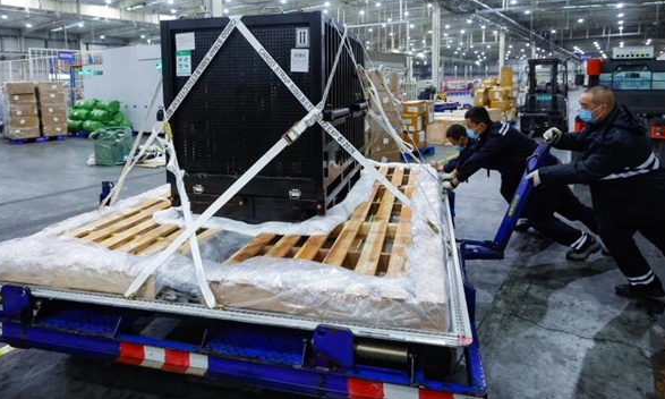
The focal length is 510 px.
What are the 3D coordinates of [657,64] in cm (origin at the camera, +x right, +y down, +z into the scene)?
(519, -216, 783)

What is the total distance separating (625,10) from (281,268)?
96.6 feet

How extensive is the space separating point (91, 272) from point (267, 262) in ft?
2.62

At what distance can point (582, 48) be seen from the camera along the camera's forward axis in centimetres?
4538

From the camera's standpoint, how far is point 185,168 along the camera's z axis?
2821mm

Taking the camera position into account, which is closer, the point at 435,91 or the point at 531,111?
the point at 531,111

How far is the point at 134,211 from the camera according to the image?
3469 mm

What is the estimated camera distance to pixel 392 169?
4847 millimetres

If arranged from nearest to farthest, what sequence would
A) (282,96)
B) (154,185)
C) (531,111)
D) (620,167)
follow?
(282,96) < (620,167) < (154,185) < (531,111)

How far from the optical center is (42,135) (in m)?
15.6

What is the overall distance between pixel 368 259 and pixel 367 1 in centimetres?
2234

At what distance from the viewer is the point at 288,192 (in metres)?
2.66

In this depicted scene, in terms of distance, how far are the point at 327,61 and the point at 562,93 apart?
15841 mm

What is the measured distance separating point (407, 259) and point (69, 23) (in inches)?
1276

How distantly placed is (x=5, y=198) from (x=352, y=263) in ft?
23.5

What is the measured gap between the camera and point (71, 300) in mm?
2524

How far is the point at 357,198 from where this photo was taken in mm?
3400

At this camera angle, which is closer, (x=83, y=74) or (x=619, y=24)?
(x=83, y=74)

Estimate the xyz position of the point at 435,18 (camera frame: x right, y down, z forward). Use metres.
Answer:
(4.04, -7.07, 19.54)

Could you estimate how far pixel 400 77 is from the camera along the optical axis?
11.2m

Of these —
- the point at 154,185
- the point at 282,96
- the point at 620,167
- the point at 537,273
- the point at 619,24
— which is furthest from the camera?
the point at 619,24

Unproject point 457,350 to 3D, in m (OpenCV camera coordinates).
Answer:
(0.75, 0.90, 3.04)
